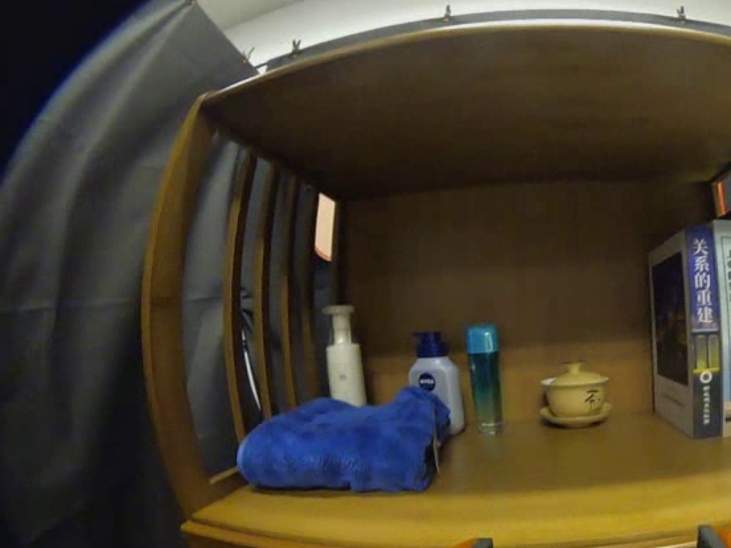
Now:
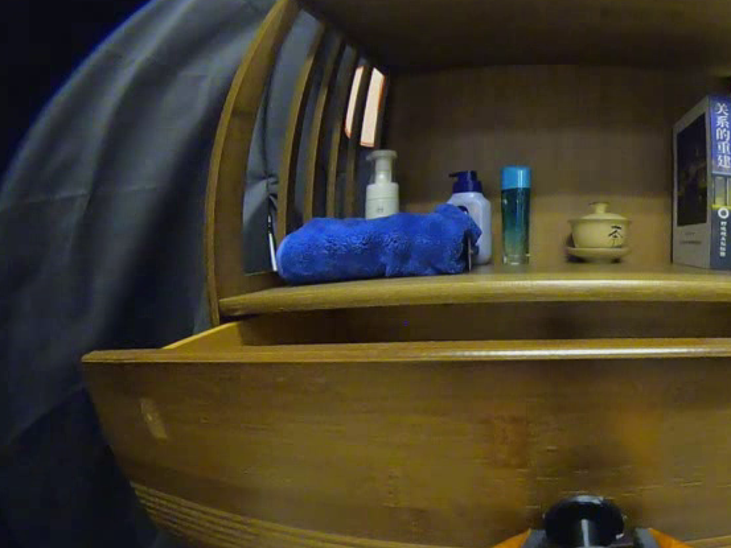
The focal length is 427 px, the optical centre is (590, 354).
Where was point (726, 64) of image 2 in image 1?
[702, 168]
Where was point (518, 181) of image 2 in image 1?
[485, 344]
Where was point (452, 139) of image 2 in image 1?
[411, 279]
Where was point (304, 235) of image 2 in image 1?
[260, 444]
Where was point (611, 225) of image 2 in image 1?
[587, 389]
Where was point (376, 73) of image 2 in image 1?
[322, 199]
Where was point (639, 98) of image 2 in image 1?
[608, 219]
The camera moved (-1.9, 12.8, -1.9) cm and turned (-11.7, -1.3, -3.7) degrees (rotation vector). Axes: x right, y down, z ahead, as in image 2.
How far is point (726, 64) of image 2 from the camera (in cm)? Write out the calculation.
Same point in image 1: (702, 168)
Lens distortion: too large to triangulate
Depth by eye ~ 48.6 cm
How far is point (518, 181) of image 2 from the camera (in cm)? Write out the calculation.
Same point in image 1: (485, 344)
Lens distortion: too large to triangulate
Depth by eye ~ 52.5 cm
